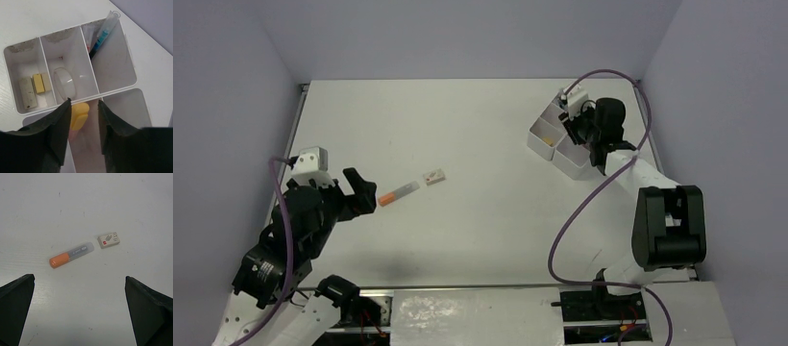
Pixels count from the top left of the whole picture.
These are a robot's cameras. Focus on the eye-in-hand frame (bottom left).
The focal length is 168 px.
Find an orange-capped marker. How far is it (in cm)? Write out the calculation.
Position in the image: (70, 254)
Edges: (49, 264), (92, 244)
Size in pixels = sqrt((92 - 49)^2 + (264 - 244)^2) = 47 px
Physical size ≈ 12.0 cm
Distance from the camera = focal length * physical size / size in pixels = 168 * 12.0 / 47 = 42.9 cm
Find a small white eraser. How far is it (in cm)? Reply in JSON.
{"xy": [109, 240], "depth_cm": 44.0}
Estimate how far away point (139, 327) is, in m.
0.110
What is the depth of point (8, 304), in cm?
10.1
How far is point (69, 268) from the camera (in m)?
0.405
